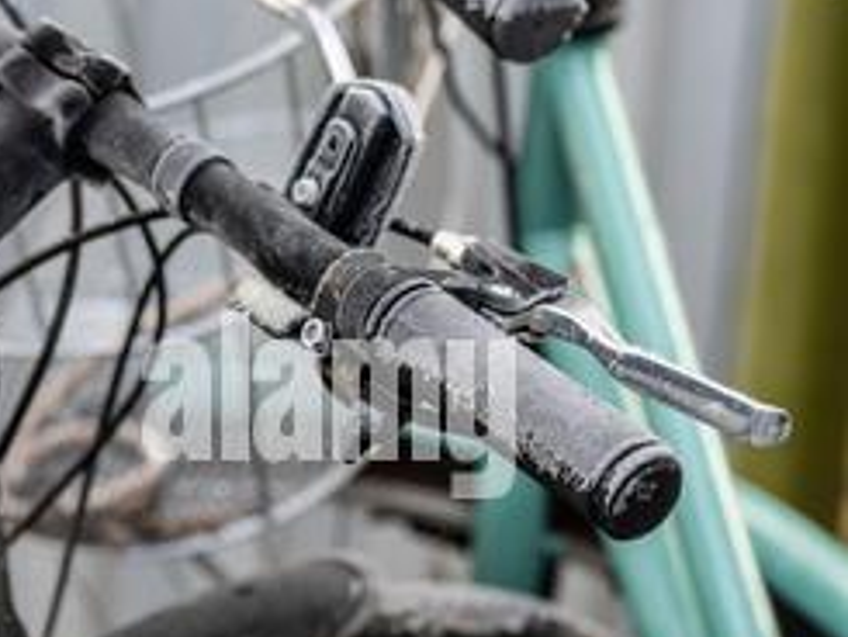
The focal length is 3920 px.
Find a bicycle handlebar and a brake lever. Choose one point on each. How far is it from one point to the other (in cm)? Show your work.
Bicycle handlebar: pixel (292, 261), depth ≈ 127.3 cm
Brake lever: pixel (600, 341), depth ≈ 125.1 cm
Gap across the image ≈ 10.2 cm
Depth gap = 127.3 - 125.1 = 2.2 cm
Total distance = √(gap across the image² + depth gap²) = √(10.2² + 2.2²) = 10.4 cm
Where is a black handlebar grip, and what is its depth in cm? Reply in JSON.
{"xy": [538, 396], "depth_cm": 120.7}
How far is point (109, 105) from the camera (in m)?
1.370
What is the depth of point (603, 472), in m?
1.187
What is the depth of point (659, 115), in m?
2.579
